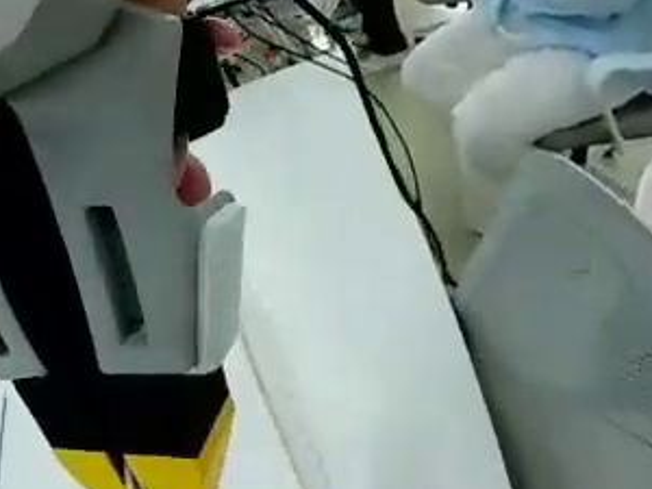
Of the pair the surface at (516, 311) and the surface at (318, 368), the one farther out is the surface at (318, 368).
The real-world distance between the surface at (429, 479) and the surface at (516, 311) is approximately 14.5 cm.
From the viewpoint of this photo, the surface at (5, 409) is 47.8 cm away.
